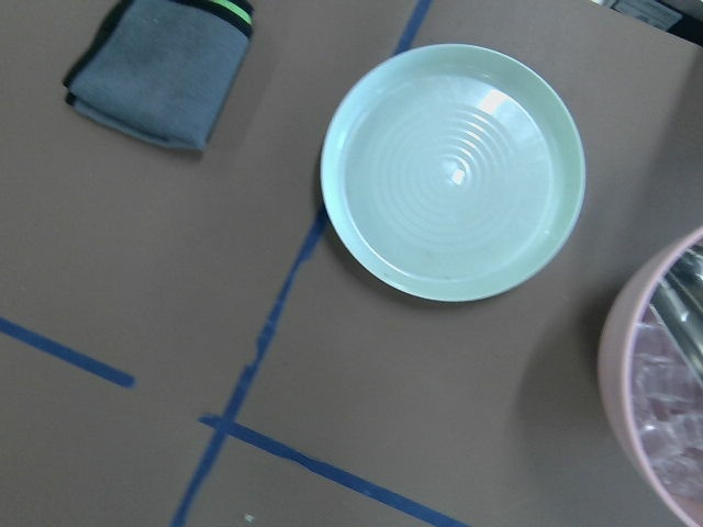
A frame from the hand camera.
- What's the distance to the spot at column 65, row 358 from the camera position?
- roughly 36.6 cm
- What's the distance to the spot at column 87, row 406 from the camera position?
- roughly 36.3 cm
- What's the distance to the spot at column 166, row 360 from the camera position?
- roughly 36.6 cm
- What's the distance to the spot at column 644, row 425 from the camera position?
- roughly 31.5 cm
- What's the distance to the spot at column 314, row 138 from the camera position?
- roughly 38.0 cm
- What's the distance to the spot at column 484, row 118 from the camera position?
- roughly 37.7 cm
